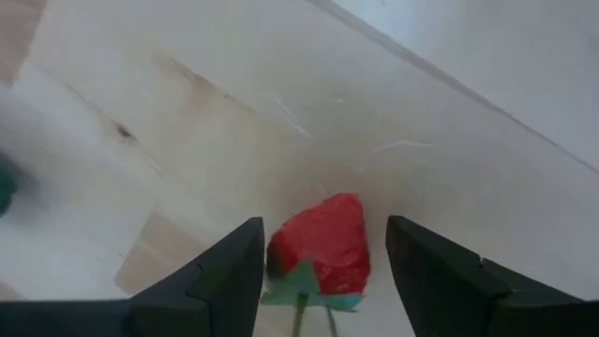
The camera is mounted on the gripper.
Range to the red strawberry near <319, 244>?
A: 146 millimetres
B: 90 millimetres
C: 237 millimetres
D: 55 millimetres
B
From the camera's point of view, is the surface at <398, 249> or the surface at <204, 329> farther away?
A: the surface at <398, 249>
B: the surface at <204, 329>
A
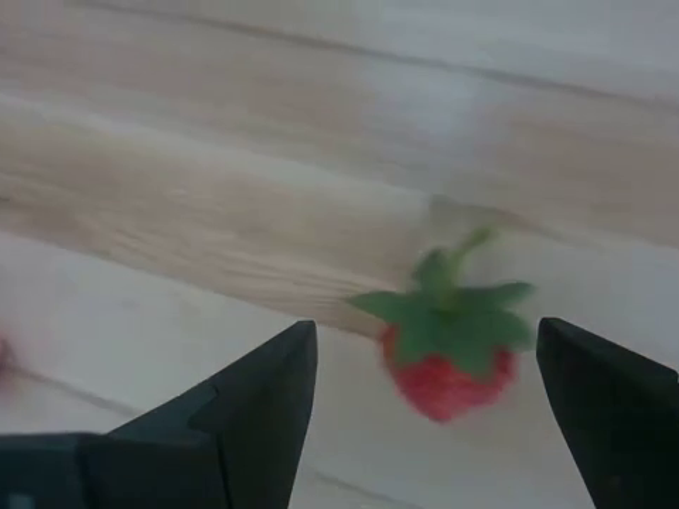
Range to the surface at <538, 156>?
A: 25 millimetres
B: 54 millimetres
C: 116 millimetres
C
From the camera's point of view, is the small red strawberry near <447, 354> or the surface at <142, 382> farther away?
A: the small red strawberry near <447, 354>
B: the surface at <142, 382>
B
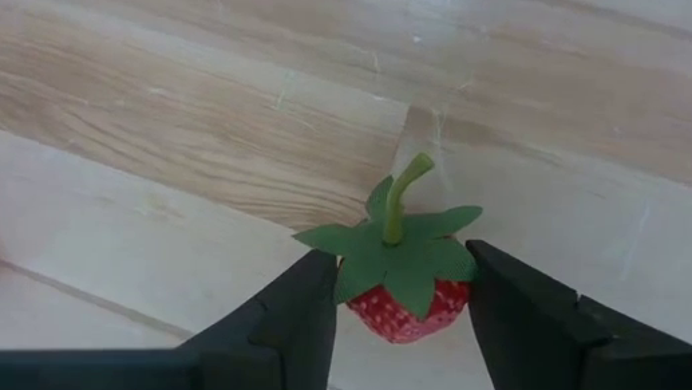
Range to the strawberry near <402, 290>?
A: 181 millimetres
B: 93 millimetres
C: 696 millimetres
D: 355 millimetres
B
